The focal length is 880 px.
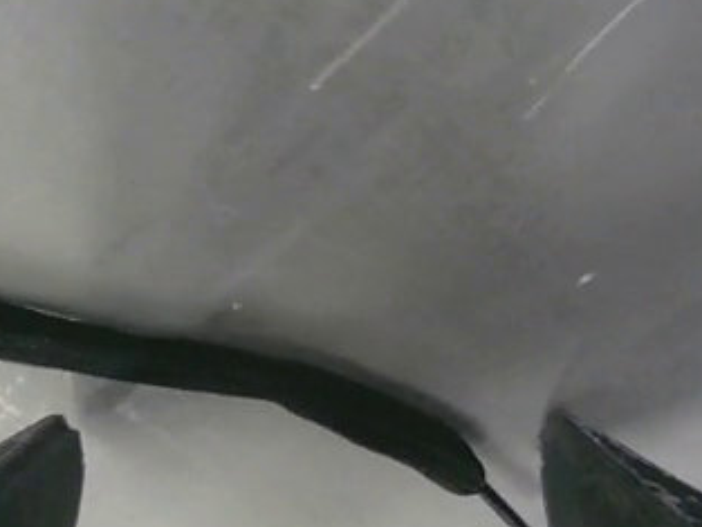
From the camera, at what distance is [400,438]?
0.147m

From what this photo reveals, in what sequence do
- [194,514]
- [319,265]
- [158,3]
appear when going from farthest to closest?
1. [194,514]
2. [319,265]
3. [158,3]

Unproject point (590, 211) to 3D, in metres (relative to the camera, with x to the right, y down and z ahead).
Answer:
(0.034, -0.007, 0.124)

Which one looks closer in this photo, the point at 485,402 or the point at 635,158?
the point at 635,158

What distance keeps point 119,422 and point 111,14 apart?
7.3 centimetres

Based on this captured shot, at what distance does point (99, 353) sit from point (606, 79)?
85 millimetres

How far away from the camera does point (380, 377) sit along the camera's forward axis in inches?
5.69

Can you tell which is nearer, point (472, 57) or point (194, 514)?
point (472, 57)

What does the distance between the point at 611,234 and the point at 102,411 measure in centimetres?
8.9

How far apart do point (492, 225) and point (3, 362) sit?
84 mm

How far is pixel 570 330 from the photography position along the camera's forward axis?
137 millimetres

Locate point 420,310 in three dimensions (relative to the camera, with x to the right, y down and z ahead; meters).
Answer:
(0.011, 0.007, 0.136)

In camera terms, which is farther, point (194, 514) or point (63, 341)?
point (194, 514)

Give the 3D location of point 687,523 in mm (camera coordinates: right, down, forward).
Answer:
(38, 29, 97)

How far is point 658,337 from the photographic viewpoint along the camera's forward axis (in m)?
0.137

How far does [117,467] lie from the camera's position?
16.0 cm

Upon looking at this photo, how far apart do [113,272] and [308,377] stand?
36mm

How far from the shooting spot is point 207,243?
0.130 meters

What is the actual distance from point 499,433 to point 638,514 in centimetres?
4.6

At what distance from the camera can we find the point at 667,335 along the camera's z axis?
137 mm

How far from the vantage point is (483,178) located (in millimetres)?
122

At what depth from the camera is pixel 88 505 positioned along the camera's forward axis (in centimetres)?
16.6

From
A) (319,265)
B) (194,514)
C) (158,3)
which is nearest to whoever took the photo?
(158,3)
